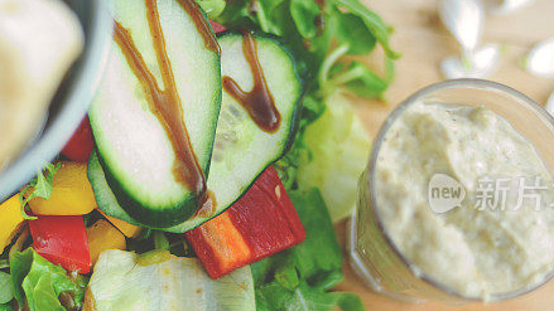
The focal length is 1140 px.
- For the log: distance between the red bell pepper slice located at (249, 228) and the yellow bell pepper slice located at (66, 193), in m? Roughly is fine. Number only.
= 0.06
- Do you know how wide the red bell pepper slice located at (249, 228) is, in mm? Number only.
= 20
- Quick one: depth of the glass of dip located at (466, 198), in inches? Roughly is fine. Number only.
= 14
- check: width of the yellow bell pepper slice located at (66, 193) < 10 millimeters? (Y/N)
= N
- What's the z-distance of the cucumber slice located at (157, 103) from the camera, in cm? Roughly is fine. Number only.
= 35
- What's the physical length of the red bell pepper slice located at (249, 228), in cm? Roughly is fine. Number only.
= 4
